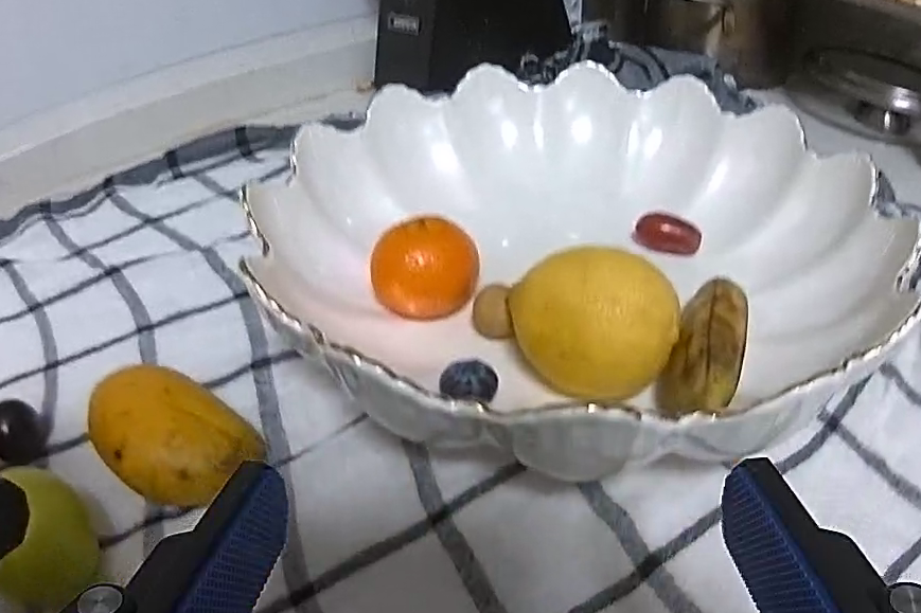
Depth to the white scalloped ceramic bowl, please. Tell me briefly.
Approximately 0.294 m.
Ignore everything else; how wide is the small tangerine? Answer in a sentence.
It's about 0.047 m across.
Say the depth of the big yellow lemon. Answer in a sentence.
I'd say 0.219 m.
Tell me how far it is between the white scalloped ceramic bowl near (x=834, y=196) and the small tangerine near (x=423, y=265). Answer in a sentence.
I get 0.202 m.
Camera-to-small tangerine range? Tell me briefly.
About 0.271 m from the camera.
